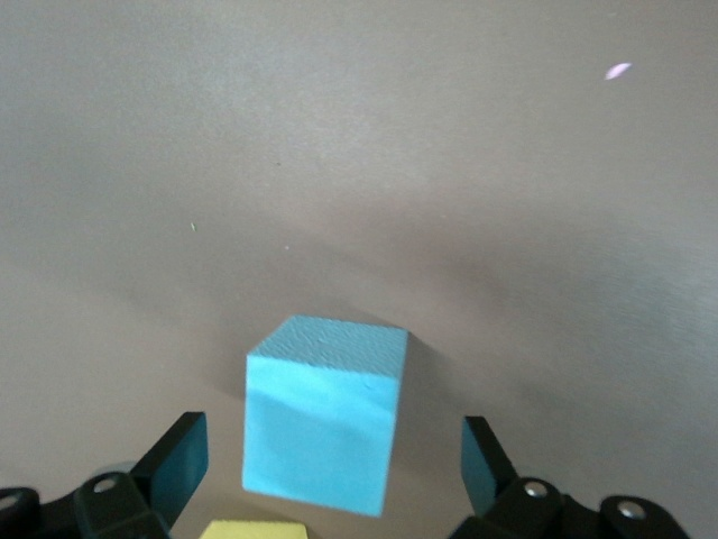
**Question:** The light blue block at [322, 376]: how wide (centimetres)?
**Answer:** approximately 5.7 centimetres

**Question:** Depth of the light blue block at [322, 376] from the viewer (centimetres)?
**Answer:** approximately 16.2 centimetres

